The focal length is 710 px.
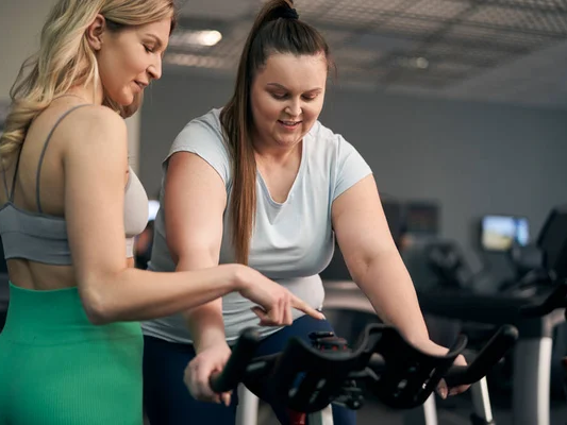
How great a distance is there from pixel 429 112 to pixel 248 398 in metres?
8.14

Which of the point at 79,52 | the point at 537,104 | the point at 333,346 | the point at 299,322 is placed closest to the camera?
the point at 333,346

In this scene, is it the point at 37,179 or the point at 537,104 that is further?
the point at 537,104

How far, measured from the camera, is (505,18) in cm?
559

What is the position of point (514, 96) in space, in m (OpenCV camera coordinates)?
(2.84, -1.44, 8.80)

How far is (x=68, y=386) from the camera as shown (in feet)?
3.43

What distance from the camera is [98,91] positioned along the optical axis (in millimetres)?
1173

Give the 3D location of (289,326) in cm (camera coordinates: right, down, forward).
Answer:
(1, 23, 141)

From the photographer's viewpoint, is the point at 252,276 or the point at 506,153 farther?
the point at 506,153

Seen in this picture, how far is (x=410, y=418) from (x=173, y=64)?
5.93 metres

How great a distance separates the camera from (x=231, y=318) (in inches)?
55.4

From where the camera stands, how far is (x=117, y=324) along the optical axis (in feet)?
3.71

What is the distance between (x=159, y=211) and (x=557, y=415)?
3.18m

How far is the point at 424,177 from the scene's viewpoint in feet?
29.6

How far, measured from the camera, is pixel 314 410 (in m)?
0.96

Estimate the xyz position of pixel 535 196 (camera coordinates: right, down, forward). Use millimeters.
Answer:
(3354, -219, 9505)

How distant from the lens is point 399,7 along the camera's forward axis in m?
5.40

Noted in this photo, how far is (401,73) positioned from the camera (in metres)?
7.76

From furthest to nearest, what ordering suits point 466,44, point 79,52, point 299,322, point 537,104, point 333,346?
point 537,104
point 466,44
point 299,322
point 79,52
point 333,346

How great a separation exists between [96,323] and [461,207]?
28.0 feet

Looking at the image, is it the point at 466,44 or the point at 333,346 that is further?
the point at 466,44

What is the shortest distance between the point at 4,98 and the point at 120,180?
3119 mm

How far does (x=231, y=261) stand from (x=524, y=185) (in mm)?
8753
